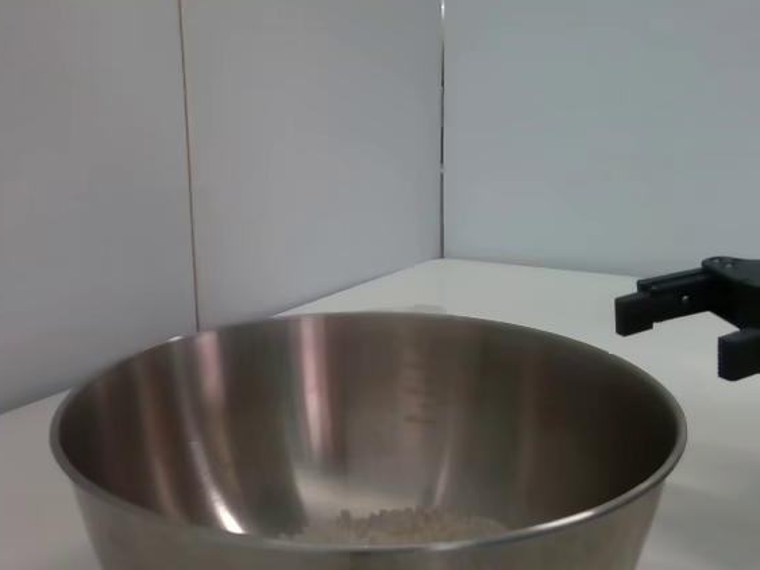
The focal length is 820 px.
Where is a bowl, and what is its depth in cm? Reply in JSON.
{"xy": [301, 422], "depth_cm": 39.9}
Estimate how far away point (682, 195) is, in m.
0.797
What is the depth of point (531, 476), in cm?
35.8
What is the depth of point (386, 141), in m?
0.865
